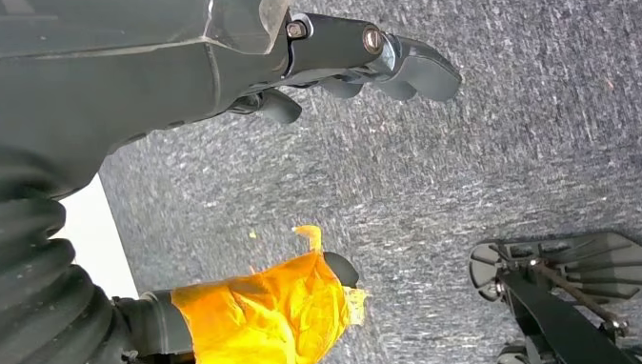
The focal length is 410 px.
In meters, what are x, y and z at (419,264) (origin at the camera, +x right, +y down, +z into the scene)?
(0.165, 0.137, 0.671)

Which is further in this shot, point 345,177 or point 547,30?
point 345,177

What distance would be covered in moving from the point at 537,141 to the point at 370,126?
256 millimetres

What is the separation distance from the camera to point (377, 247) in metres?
0.711

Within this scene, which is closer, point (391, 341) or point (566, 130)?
point (566, 130)

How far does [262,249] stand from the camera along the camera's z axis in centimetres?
88.2

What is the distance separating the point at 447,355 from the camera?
673mm

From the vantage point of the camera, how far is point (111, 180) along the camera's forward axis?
1.176 meters

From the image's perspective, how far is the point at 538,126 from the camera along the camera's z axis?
0.525 metres

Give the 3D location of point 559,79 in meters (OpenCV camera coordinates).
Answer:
(0.302, -0.130, 0.500)

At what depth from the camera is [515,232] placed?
56.8 centimetres

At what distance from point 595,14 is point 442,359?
1.835ft

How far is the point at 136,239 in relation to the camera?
1167mm

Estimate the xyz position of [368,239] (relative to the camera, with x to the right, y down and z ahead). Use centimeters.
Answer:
(8.5, 10.2, 72.1)

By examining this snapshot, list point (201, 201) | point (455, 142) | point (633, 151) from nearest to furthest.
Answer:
1. point (633, 151)
2. point (455, 142)
3. point (201, 201)

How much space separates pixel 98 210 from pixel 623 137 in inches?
49.24

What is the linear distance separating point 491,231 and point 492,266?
0.052 meters

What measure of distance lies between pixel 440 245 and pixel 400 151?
163mm

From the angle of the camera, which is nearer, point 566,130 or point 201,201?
point 566,130

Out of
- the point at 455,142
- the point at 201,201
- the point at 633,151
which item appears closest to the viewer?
the point at 633,151

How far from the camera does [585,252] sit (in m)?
0.502

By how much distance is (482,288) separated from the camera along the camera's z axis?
60.0 centimetres

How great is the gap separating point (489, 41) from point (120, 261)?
113.1 centimetres
